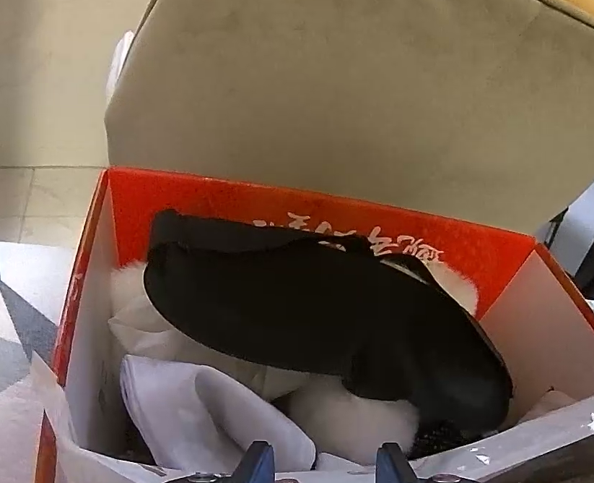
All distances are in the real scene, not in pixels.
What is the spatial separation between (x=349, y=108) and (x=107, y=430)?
0.257m

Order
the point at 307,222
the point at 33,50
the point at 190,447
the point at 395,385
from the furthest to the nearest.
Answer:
the point at 33,50 > the point at 307,222 > the point at 395,385 > the point at 190,447

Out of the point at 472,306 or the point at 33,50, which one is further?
the point at 33,50

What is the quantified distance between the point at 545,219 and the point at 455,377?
31.8 centimetres

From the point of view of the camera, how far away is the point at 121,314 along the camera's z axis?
0.241m

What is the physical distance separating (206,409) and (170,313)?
48mm

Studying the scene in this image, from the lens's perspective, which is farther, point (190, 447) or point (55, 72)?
point (55, 72)

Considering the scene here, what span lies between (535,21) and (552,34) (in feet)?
0.062

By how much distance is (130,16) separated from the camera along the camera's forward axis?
4.514ft

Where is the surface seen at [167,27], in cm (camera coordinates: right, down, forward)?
(-8.7, -14.6, 33.7)

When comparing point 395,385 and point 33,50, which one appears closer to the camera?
point 395,385

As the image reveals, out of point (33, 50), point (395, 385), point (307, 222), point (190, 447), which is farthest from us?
point (33, 50)

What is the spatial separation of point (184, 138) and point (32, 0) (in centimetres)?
122.3

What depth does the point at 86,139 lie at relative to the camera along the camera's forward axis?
1535mm

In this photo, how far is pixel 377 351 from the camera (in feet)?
0.854

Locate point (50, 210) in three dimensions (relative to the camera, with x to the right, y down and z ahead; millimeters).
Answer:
(-675, -103, 1381)

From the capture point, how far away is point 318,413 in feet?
0.818

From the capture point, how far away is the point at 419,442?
25.6 centimetres

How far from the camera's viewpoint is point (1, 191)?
1389 mm

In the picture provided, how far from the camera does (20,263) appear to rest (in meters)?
0.408

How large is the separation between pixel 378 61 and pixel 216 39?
0.105 meters

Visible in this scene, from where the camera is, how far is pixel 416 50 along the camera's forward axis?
0.330 metres

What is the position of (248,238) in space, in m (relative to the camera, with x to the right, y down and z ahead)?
(-0.025, -0.002, 0.281)
